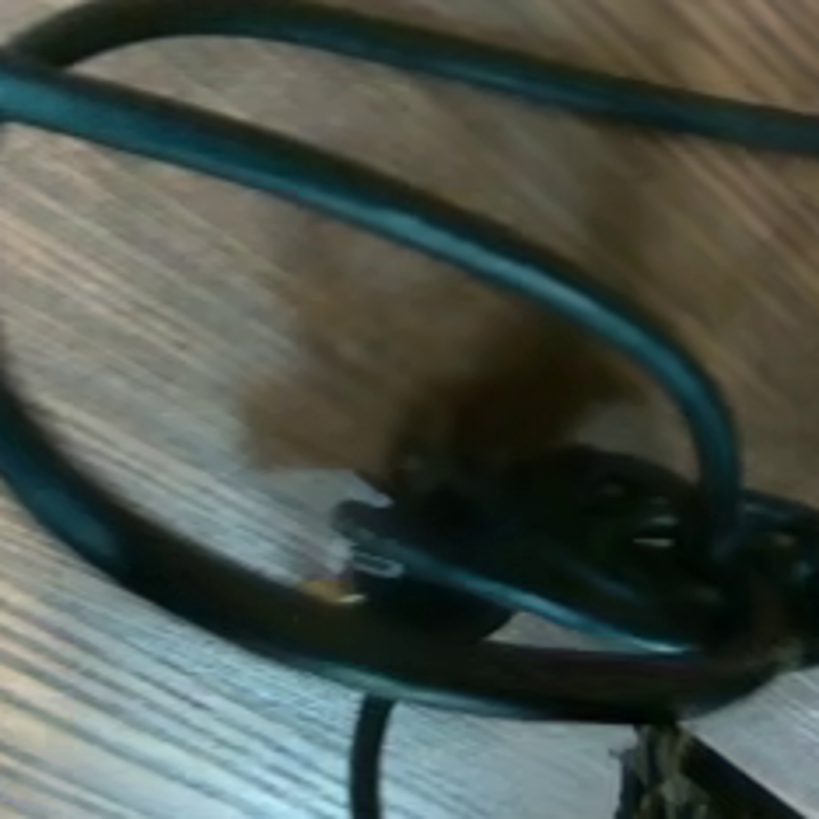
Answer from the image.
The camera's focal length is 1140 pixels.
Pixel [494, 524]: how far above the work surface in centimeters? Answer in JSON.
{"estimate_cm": 2.1}
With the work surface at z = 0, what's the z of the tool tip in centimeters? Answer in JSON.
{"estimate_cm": 8.2}
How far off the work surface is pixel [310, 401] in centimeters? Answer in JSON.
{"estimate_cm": 0.0}
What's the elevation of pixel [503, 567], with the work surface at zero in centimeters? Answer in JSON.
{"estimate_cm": 2.9}
